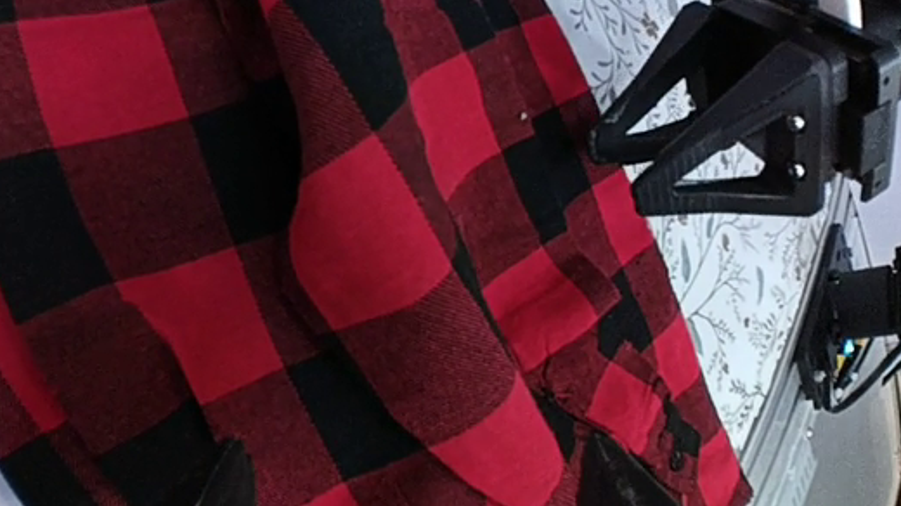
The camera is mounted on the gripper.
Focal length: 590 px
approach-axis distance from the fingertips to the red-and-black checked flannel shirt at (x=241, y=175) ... 3 inches
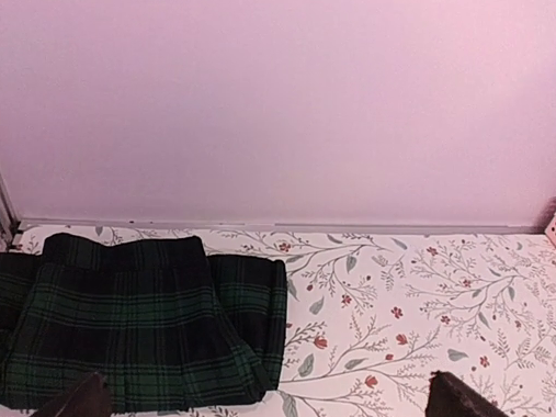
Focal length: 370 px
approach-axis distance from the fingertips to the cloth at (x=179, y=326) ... 8 inches
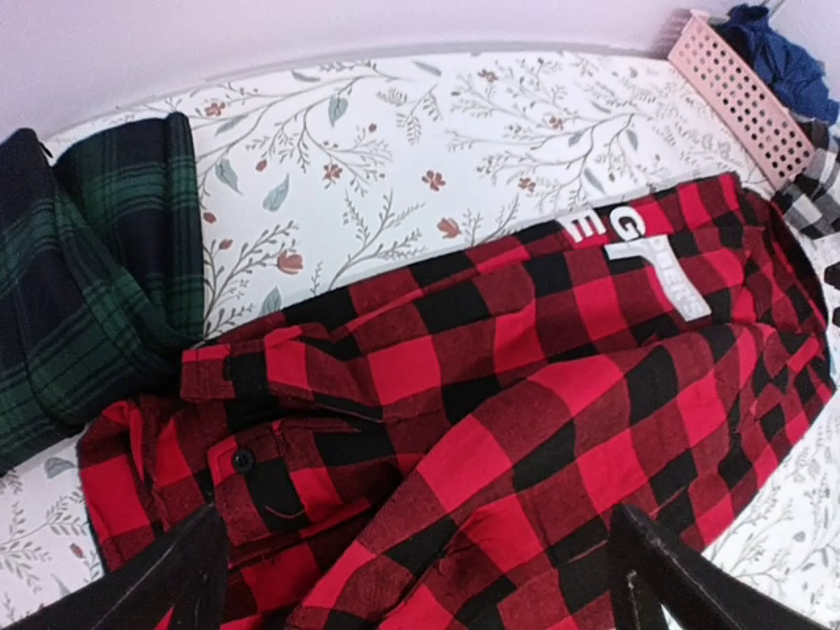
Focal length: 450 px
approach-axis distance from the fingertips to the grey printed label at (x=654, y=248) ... 10 inches
